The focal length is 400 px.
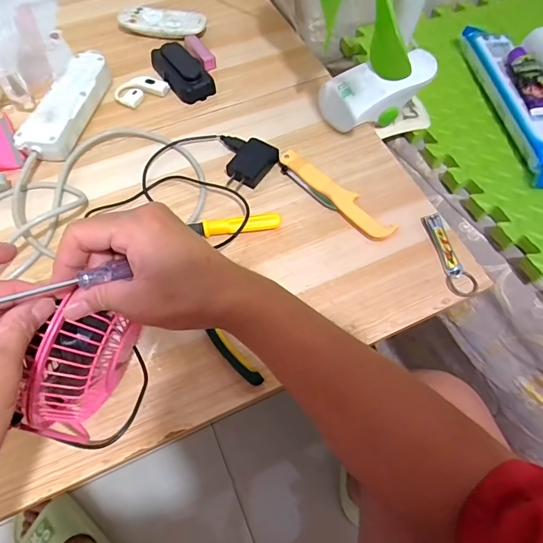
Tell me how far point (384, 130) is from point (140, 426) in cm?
44.8

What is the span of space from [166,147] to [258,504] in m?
0.646

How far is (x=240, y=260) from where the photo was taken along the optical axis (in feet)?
1.377

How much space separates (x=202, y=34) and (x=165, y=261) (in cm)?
52.1

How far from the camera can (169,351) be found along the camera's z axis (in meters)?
0.371

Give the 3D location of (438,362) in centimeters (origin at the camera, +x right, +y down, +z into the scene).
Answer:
(25.0, 13.7, 59.7)

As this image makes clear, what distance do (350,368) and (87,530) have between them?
0.696 metres

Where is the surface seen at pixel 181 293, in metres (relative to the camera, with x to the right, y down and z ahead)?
(-0.051, 0.012, 0.228)

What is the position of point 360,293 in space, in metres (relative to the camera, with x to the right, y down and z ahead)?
(0.089, 0.022, 0.397)

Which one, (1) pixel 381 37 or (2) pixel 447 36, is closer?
(1) pixel 381 37

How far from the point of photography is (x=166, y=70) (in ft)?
1.780

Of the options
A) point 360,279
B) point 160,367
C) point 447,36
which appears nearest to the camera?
point 160,367

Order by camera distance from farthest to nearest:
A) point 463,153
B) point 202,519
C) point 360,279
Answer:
1. point 202,519
2. point 463,153
3. point 360,279

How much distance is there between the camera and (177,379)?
0.363m

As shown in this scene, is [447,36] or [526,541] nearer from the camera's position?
[526,541]

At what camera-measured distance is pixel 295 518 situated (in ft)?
2.356

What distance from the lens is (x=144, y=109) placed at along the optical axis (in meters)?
0.524

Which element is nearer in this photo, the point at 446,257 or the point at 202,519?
the point at 446,257

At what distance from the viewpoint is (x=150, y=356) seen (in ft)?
1.210

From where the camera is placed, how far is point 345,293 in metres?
0.397

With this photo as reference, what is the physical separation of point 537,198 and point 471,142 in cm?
11.1

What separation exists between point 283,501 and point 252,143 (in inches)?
24.94

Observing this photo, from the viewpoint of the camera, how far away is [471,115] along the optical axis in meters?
0.552
